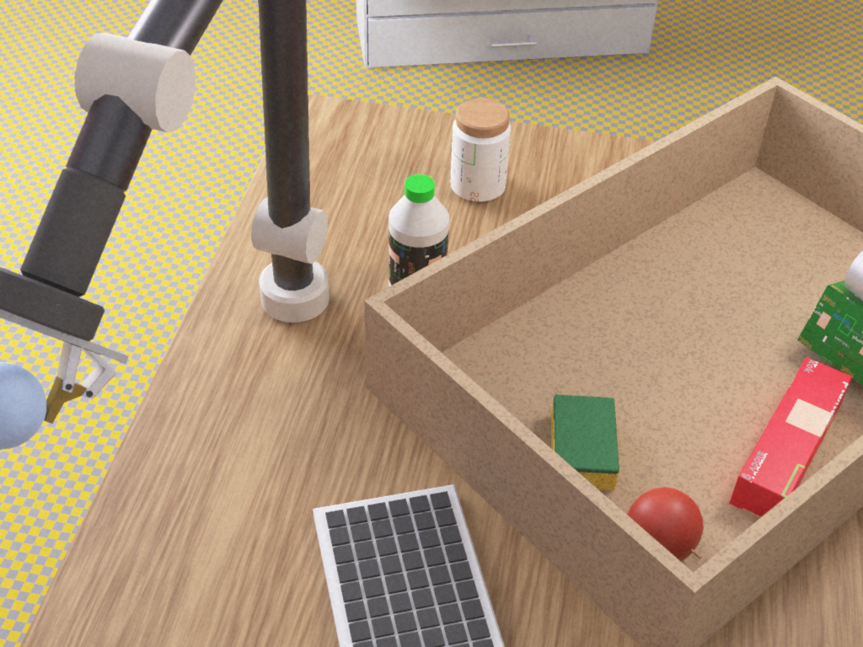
How far is the point at column 561, row 168 to the sponge at pixel column 586, row 437?
Just about 1.5 ft.
What's the depth to the point at column 539, row 265?
Looks like 4.1 ft.
Can you estimate how far the bottle at pixel column 416, row 229 is from the jar at pixel column 480, row 150?
approx 0.6 ft
